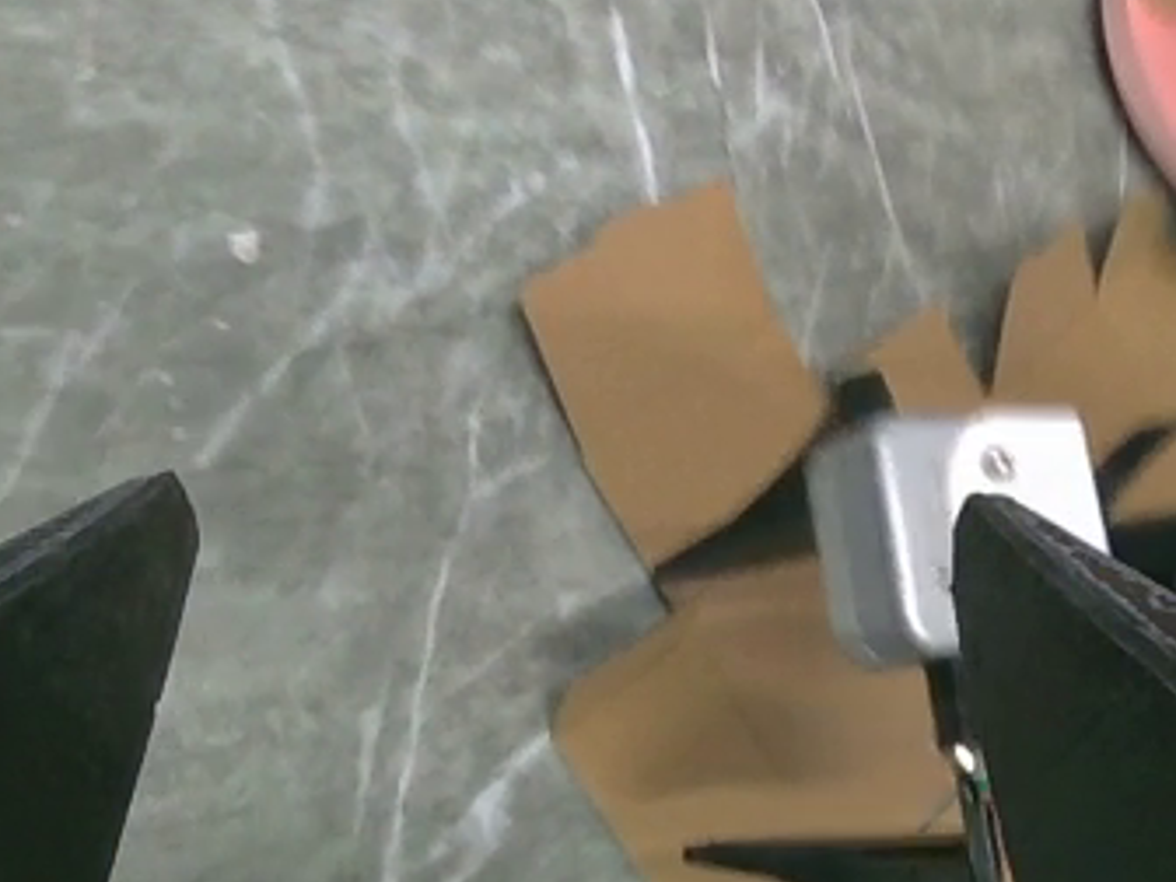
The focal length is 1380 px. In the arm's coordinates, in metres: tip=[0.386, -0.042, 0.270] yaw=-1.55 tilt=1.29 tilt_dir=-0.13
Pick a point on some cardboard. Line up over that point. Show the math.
Cardboard: at (736, 726)
Going straight down, the gripper lands at: (138, 725)
Gap right in the image ≈ 0.186 m
Gap up in the image ≈ 0.013 m
Image right, in the arm's axes = (cos(yaw), sin(yaw)) = (cos(-1.55), sin(-1.55)) = (0.021, -1.000)
Image up, in the arm's axes = (-sin(yaw), cos(yaw)) = (1.000, 0.021)
Move = gap right × image right + gap up × image up = 0.186 × (0.021, -1.000) + 0.013 × (1.000, 0.021) = (0.017, -0.186) m
Goal = tip + move = (0.386, -0.042) + (0.017, -0.186) = (0.403, -0.228) m
Distance to move = √(0.017² + (-0.186)²) = 0.187 m
Already lined up (within 0.02 m)? 0.187 ≥ 0.02, so no
